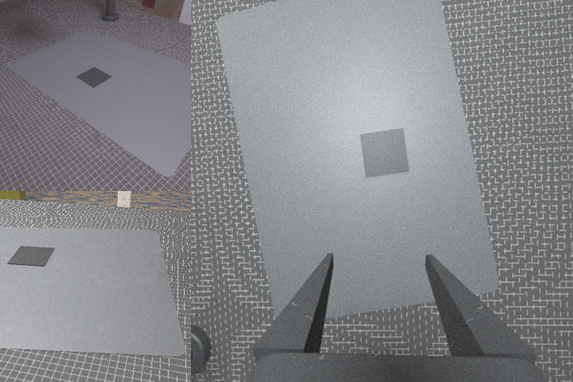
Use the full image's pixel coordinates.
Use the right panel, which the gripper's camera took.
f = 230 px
Q: Looking at this photo, what's the depth of the tile? In mm, please. No need to be exact.
A: approximately 415 mm
Q: gripper to the tile: go left or go right?
A: right
Q: how far is the tile off the gripper line vertically in the hand cam
In mm, please. No need to be exact.
A: up 24 mm
